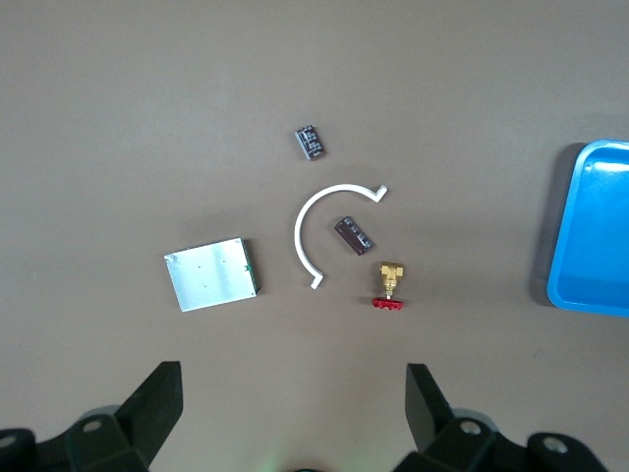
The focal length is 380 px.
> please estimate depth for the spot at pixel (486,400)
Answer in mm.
667
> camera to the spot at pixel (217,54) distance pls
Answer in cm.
59
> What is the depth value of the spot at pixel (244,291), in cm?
61
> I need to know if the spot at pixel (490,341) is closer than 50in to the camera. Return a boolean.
true
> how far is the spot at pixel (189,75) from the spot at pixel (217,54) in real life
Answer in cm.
6
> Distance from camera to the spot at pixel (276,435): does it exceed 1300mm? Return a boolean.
false
